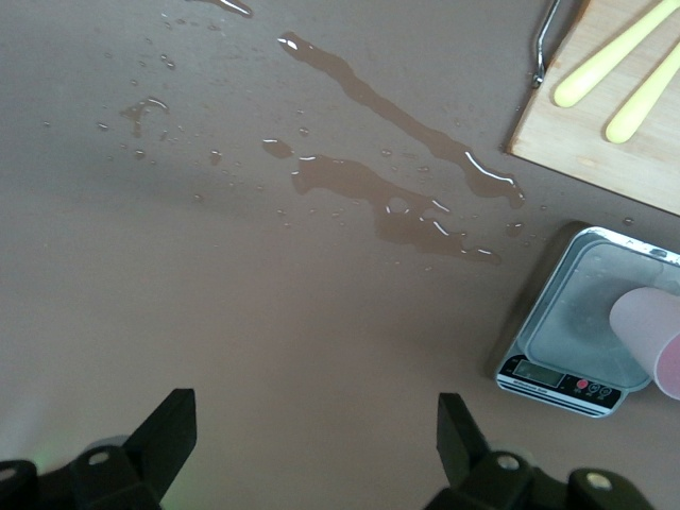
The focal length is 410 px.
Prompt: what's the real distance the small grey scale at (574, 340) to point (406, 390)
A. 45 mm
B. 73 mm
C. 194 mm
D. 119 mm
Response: C.

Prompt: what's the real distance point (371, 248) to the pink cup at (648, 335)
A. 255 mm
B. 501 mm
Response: A.

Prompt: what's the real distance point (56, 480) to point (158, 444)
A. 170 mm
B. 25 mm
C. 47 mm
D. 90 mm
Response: B.

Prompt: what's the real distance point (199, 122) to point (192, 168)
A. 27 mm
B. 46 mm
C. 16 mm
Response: B.

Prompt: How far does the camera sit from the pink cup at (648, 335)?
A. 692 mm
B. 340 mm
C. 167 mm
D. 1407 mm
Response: B.

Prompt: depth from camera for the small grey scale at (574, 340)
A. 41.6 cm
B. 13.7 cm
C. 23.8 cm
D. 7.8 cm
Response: A.

